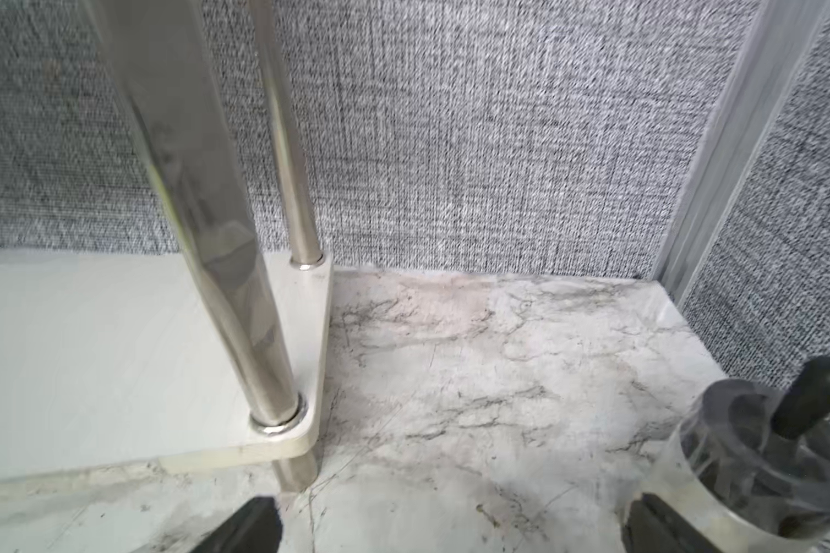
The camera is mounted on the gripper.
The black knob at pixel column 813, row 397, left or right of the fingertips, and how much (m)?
Roughly 0.142 m to the right.

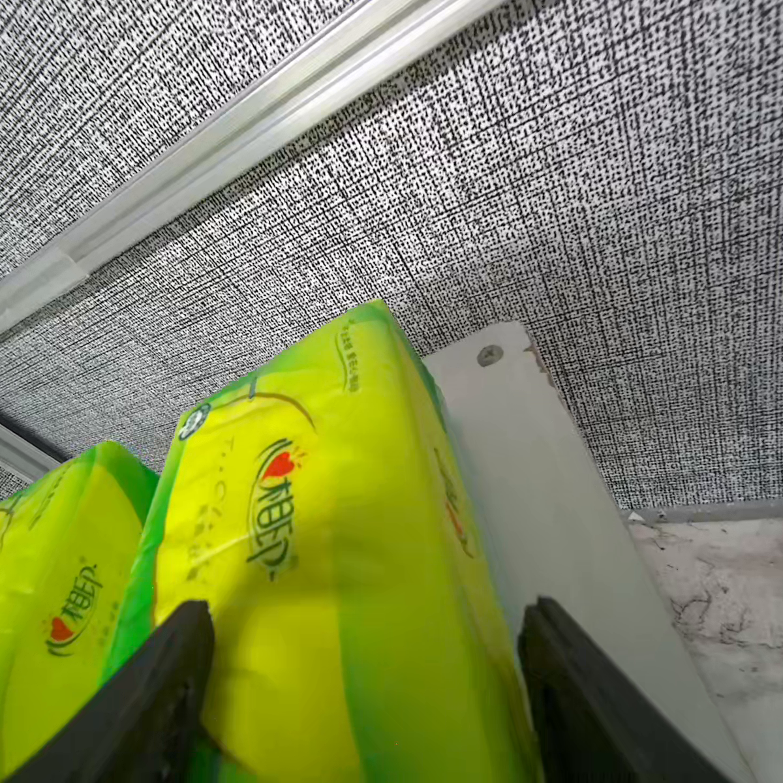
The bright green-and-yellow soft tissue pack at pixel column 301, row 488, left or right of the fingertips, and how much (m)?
Roughly 0.016 m to the left.

